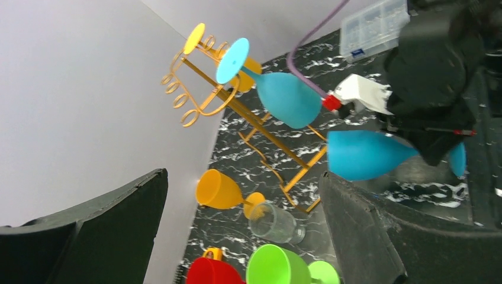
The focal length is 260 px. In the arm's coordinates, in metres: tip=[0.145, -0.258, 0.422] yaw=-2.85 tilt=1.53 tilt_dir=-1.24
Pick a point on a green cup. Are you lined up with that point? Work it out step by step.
Green cup: at (276, 265)
Spot straight below the gripper: (422, 272)
Error right in the picture ≈ -0.183 m
Error up in the picture ≈ 0.015 m
Picture right, in the arm's axes = (cos(yaw), sin(yaw)) = (cos(-2.85), sin(-2.85)) = (-0.958, -0.287)
Picture up, in the arm's axes = (-sin(yaw), cos(yaw)) = (0.287, -0.958)
Move = error right * picture right + error up * picture up = -0.183 * (-0.958, -0.287) + 0.015 * (0.287, -0.958) = (0.180, 0.038) m
Target = tip + move = (0.145, -0.258) + (0.180, 0.038) = (0.325, -0.220) m
Length of the move = sqrt(0.180^2 + 0.038^2) = 0.184 m
Lined up (within 0.02 m)? 0.184 >= 0.02, so no
